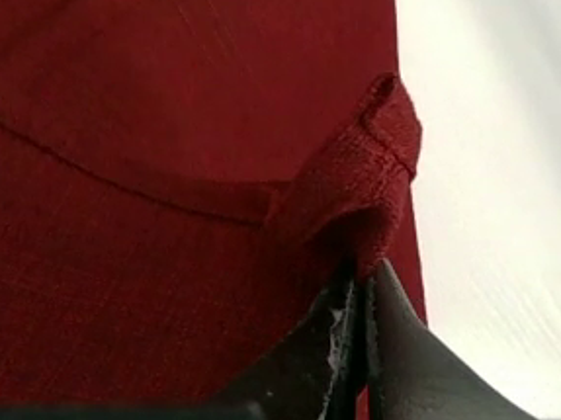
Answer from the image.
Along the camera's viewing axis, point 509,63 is 36 centimeters out.
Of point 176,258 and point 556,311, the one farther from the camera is point 556,311.
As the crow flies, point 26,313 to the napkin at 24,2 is 7 centimeters.
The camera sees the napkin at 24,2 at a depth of 19 centimeters.
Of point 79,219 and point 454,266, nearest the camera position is point 79,219.
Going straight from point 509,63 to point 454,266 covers 12 centimeters.
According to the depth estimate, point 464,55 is 34 centimeters from the camera.
